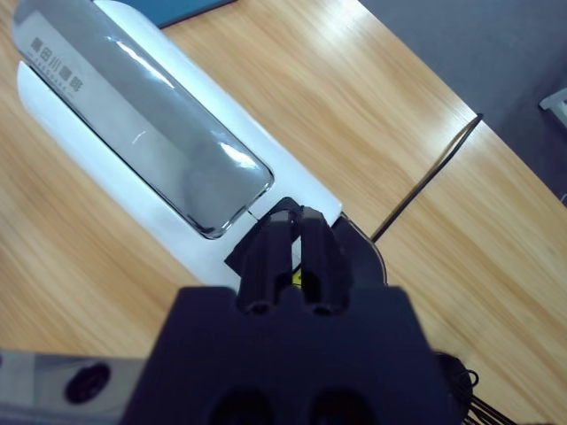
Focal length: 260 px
distance the silver lever at (142,125) to the white coffee machine at (106,150)	25 millimetres
distance the point at (4,190) to the point at (401,101)	560 millimetres
the white coffee machine at (106,150) z-depth	138 millimetres
depth reading for the silver lever at (142,125)	134 millimetres
estimated 3D distance, the point at (491,334) to the point at (102,334)	526 millimetres
the point at (4,190) observed depth	328 millimetres
the point at (102,334) depth from viewpoint	325 millimetres
